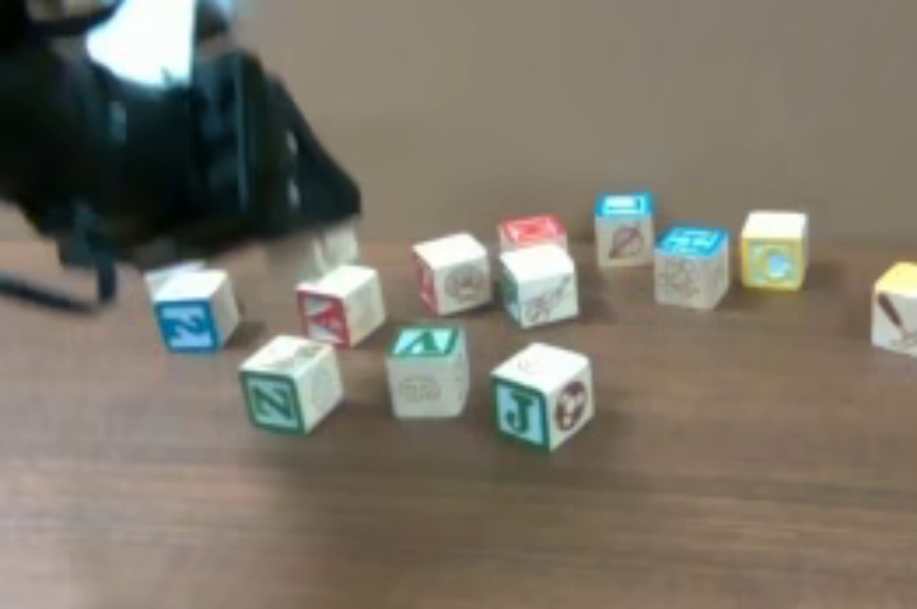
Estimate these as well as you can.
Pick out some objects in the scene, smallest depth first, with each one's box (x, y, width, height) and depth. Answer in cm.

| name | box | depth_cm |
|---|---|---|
| letter block | [494, 343, 101, 109] | 45.4 |
| letter block | [242, 336, 101, 98] | 48.1 |
| letter block | [385, 326, 84, 94] | 48.7 |
| letter block | [298, 266, 87, 80] | 54.8 |
| letter block | [500, 245, 78, 84] | 55.0 |
| letter block | [654, 228, 74, 80] | 55.4 |
| letter block | [742, 210, 66, 80] | 56.6 |
| letter block | [413, 234, 77, 81] | 56.9 |
| letter block | [497, 214, 70, 38] | 59.0 |
| letter block | [595, 192, 59, 78] | 60.1 |

